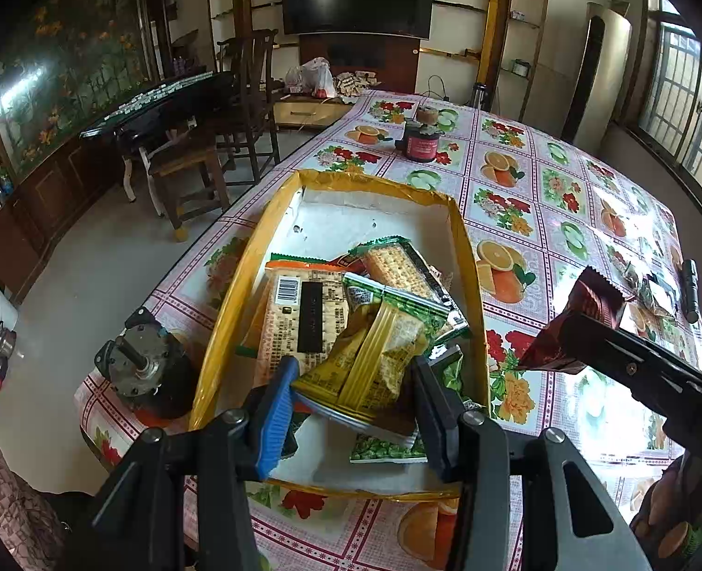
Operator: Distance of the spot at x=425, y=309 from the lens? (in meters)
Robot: approx. 0.126 m
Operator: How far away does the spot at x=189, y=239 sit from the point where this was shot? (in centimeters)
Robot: approx. 134.1 cm
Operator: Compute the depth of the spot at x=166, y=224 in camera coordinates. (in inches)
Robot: approx. 56.1 in
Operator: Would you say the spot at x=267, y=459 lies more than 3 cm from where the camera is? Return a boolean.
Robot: true
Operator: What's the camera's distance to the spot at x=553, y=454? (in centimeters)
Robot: approx. 5.2 cm
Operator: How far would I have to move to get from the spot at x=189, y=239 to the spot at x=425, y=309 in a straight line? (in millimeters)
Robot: approx. 1530 mm
